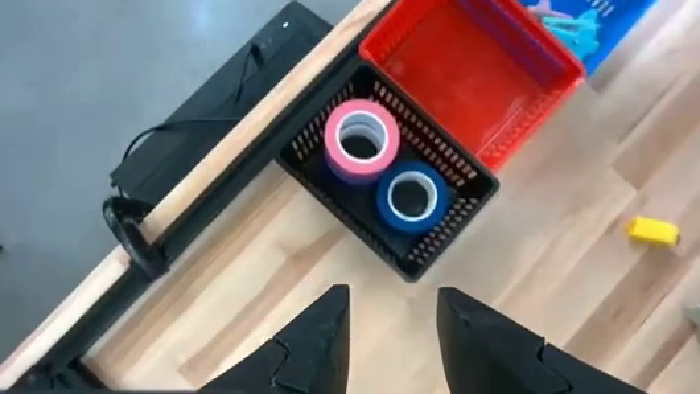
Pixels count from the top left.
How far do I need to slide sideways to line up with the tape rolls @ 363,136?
0.5 cm to the left.

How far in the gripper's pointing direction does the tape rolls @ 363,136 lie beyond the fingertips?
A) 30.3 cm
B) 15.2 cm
A

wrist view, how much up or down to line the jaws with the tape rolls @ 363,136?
1.0 cm up.

